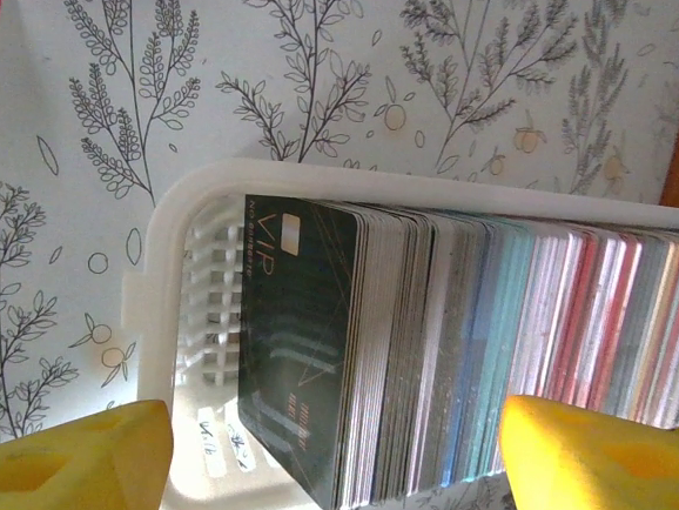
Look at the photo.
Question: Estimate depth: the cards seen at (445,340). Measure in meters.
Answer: 0.128

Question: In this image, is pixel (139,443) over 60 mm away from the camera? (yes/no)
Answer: Yes

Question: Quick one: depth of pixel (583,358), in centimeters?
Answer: 15.9

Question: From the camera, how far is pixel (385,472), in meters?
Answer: 0.131

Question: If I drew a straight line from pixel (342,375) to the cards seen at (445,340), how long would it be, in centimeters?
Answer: 3.1

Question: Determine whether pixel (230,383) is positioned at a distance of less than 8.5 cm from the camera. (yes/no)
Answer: No

